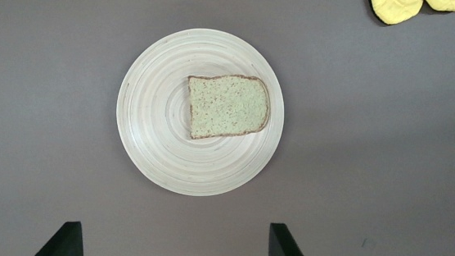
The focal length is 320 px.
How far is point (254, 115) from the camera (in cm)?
56.7
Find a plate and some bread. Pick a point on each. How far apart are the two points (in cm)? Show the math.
Plate: at (213, 165), depth: about 59.6 cm
Bread: at (228, 105), depth: about 57.4 cm
Offset across the image: about 11.4 cm
Depth offset = 59.6 - 57.4 = 2.2 cm
Straight-line distance = sqrt(offset across the image^2 + depth offset^2) = sqrt(11.4^2 + 2.2^2) = 11.6 cm
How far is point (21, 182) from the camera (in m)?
0.626
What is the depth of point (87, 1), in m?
0.601
